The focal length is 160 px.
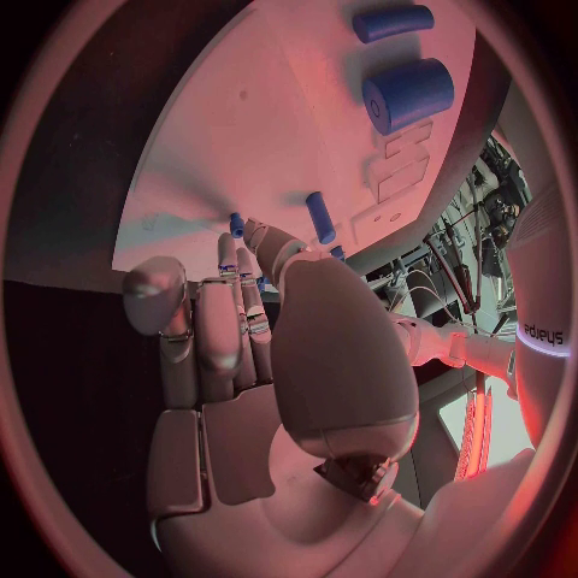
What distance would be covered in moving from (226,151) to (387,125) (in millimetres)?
106

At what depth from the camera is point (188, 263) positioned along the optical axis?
0.184m

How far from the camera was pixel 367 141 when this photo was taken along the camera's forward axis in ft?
0.364

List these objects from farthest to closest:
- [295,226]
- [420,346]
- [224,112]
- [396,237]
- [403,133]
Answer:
[396,237], [420,346], [295,226], [403,133], [224,112]

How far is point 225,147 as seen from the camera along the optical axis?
0.090 m

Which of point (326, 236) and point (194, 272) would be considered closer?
point (326, 236)

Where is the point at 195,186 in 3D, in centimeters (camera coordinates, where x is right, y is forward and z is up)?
(-6.9, 10.5, 6.4)

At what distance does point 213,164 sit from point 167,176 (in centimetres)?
3.5

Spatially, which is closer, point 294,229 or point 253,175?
point 253,175

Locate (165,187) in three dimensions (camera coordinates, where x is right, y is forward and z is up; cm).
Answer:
(-9.0, 9.4, 6.1)

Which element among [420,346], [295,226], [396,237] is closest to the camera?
[295,226]

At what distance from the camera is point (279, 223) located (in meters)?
0.182

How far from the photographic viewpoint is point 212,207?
130 millimetres

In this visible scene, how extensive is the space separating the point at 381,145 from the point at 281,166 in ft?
0.304

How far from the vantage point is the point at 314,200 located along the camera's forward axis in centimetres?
13.7

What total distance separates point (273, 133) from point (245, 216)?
0.249 ft

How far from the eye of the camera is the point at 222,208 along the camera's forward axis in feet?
0.445

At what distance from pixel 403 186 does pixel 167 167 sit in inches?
9.26

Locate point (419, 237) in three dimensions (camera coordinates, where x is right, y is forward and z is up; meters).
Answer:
(0.500, 0.465, 0.149)

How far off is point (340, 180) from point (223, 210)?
119 millimetres

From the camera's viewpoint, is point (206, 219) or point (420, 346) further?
point (420, 346)

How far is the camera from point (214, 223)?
147mm

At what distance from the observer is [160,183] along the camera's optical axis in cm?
9.0
